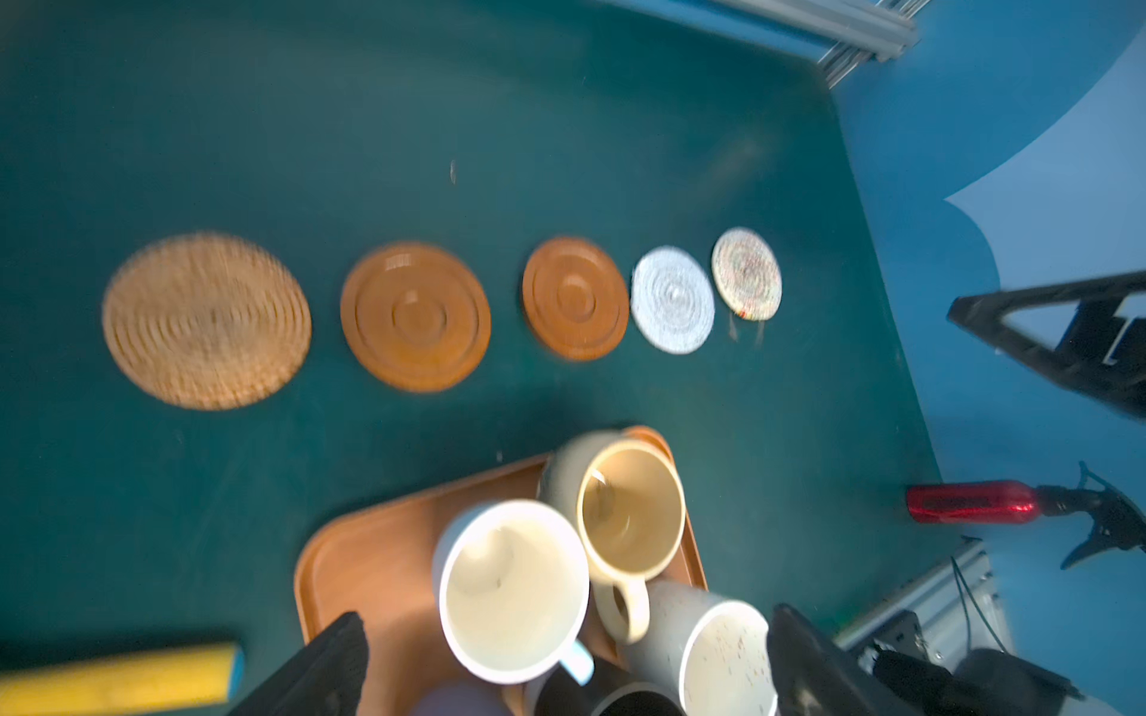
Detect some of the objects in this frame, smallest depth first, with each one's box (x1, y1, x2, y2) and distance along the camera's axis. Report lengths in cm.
brown wooden coaster: [103, 232, 312, 410]; 25.4 cm
brown tray: [295, 454, 707, 716]; 27.3 cm
white mug: [432, 499, 593, 685]; 28.1 cm
brown wooden coaster: [341, 243, 491, 392]; 30.4 cm
beige mug: [538, 431, 686, 644]; 31.8 cm
white mug: [620, 580, 777, 716]; 31.8 cm
brown wooden coaster: [522, 237, 629, 361]; 36.3 cm
white round coaster: [631, 246, 714, 354]; 41.0 cm
white round coaster: [712, 228, 783, 321]; 46.1 cm

